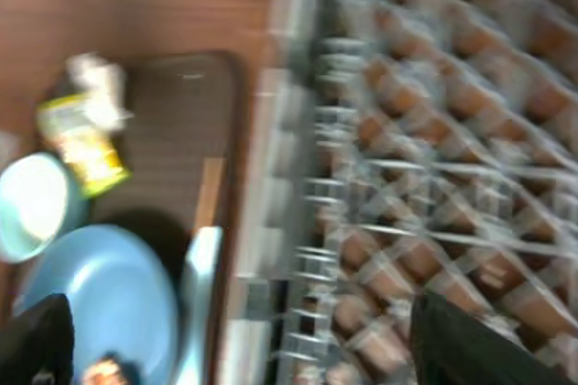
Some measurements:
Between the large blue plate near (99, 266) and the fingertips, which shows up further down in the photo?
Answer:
the fingertips
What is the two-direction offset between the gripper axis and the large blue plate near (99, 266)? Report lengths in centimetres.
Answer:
16.4 cm left and 23.4 cm down
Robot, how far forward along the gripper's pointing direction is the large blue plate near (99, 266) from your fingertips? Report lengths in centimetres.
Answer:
about 32.8 cm
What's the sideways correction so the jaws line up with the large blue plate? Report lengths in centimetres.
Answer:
16.4 cm left
